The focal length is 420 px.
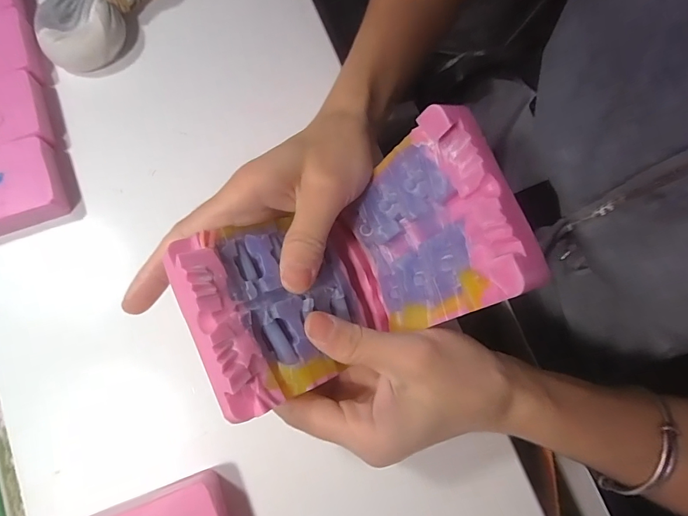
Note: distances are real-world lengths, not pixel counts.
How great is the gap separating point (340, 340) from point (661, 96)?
17.4 centimetres

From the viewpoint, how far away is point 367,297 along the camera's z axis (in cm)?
22.9

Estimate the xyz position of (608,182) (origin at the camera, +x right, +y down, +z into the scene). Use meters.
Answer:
(0.133, -0.038, 0.224)

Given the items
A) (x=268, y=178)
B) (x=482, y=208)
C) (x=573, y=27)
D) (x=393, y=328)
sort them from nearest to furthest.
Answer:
(x=482, y=208) → (x=268, y=178) → (x=393, y=328) → (x=573, y=27)

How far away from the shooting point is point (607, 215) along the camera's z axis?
23.6 centimetres

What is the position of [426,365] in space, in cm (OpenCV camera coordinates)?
(3.4, 4.6, 18.0)

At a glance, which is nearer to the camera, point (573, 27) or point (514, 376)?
point (514, 376)

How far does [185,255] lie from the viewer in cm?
16.5

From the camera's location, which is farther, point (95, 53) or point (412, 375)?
point (95, 53)

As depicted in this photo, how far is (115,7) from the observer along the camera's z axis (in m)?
0.252

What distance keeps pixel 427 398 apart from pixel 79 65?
0.926 ft

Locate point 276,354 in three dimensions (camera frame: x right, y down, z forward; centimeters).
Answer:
(-2.9, 4.2, 17.8)

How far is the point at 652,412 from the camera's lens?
23.1cm

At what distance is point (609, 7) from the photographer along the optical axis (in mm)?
215

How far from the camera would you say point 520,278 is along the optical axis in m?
0.150

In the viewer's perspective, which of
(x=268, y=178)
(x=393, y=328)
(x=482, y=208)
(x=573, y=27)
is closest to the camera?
(x=482, y=208)

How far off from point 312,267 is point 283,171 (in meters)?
0.045

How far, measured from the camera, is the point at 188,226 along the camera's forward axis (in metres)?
0.185

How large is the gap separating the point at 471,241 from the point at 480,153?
34mm

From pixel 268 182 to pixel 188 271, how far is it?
0.053 m

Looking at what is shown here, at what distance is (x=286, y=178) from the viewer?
0.189 meters

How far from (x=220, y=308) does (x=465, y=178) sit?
11.2 centimetres
